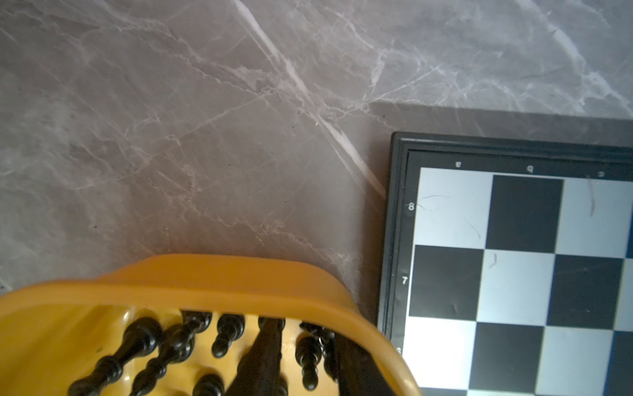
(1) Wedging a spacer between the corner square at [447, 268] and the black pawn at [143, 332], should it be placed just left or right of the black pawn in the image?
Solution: right
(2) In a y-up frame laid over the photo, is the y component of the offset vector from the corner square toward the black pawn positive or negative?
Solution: negative
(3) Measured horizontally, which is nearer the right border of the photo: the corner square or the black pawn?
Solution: the corner square
